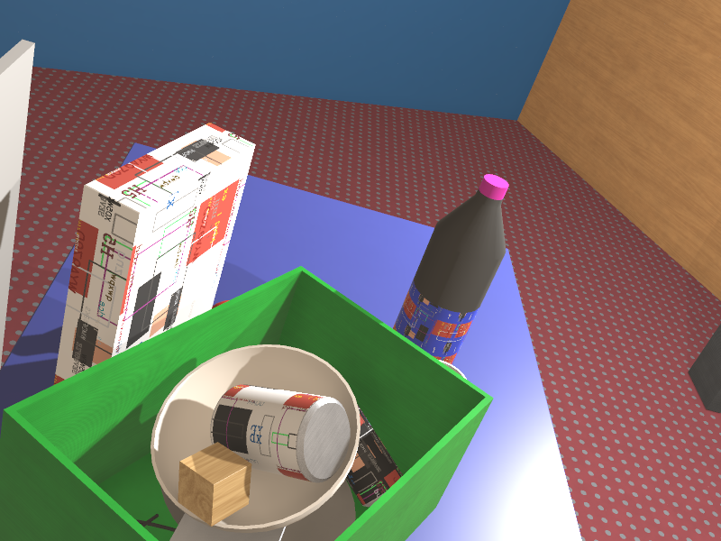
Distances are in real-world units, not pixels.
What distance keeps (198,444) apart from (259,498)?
0.082 m

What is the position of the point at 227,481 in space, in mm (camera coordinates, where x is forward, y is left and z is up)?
(699, 110, -174)

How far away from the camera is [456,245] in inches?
37.72

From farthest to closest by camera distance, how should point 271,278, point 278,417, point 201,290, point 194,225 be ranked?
1. point 271,278
2. point 201,290
3. point 194,225
4. point 278,417

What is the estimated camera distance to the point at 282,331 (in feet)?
3.239

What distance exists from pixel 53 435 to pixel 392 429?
1.219 feet

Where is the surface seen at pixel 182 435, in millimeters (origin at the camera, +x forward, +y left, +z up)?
(806, 170, -158)

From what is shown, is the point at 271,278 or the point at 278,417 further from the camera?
the point at 271,278

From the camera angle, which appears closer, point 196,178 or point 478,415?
point 196,178

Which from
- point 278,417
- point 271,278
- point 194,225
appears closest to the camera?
point 278,417

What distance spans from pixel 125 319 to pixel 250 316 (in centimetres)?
16.5

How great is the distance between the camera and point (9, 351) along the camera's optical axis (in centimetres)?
210.9

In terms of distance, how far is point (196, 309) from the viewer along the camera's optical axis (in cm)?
92.9

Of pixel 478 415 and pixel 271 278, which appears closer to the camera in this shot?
pixel 478 415

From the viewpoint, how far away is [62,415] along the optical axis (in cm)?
71.1

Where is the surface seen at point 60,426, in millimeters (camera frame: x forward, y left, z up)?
(718, 255, -132)

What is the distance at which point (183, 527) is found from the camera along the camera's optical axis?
2.458 feet

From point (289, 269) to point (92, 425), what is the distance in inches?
20.86

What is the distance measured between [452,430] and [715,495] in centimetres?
203.0

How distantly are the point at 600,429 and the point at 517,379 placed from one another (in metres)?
1.530

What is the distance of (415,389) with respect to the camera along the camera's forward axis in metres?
0.902

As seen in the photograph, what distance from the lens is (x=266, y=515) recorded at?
76.0 cm

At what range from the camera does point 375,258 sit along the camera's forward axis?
1.352 metres
